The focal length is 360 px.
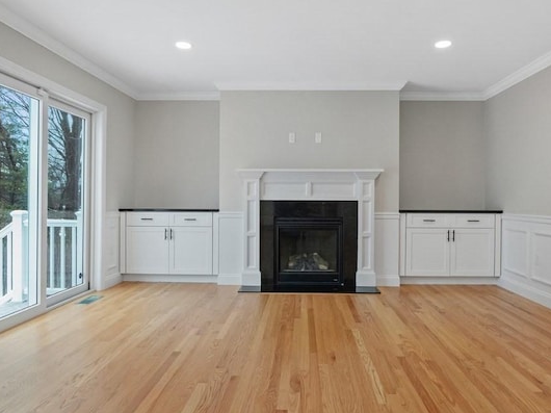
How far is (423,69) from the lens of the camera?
3797 mm

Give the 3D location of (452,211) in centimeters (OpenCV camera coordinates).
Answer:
(216, 6, 432)

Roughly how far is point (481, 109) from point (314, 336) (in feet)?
12.7

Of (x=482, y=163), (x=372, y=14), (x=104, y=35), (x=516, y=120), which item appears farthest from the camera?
(x=482, y=163)

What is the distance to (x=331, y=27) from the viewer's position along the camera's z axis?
2899 mm

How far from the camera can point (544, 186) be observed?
349cm

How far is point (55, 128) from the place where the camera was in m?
3.64

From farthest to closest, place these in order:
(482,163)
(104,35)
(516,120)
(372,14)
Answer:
(482,163) → (516,120) → (104,35) → (372,14)

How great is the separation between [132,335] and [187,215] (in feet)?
6.31

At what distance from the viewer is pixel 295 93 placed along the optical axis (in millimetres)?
4417

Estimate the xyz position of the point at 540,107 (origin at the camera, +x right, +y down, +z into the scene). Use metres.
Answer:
(2.70, -1.01, 3.53)

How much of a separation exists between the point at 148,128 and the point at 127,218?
4.22ft

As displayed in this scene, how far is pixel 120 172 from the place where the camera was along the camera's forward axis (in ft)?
15.3

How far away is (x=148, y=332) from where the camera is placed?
9.56 feet

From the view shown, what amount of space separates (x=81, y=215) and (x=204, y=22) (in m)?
2.52

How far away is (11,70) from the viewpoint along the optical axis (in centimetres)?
291

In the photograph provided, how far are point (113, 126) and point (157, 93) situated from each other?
82 cm

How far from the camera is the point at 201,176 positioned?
5055mm

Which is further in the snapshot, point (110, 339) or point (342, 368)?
point (110, 339)

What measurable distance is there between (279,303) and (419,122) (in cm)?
305

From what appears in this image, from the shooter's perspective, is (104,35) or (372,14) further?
(104,35)

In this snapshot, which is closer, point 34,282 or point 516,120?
point 34,282

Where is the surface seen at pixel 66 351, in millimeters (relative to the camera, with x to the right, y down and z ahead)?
(-1408, 973, 2575)
